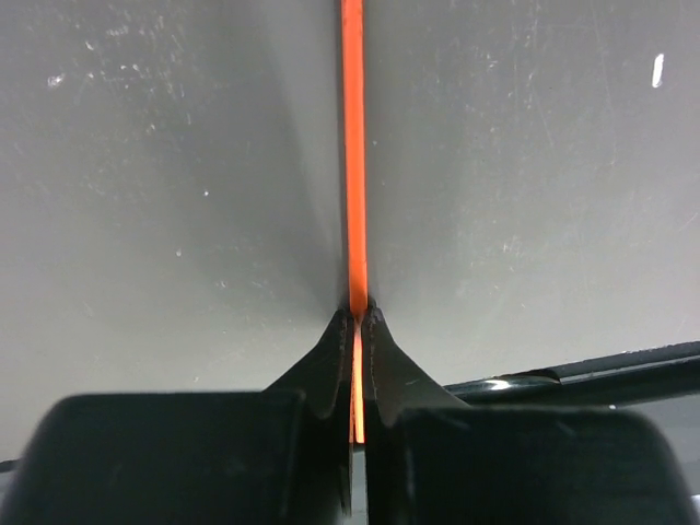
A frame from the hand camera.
Is it the thin orange chopstick near 353,164 or point 26,388 that's closer to the camera?
[A] point 26,388
[B] the thin orange chopstick near 353,164
B
Tell me the distance from the camera to point 28,260.
[A] 0.123m
[B] 0.270m
[C] 0.594m
[D] 1.304m
A
Looking at this photo, what's the depth of point 416,49?
[A] 0.192m
[B] 0.097m
B
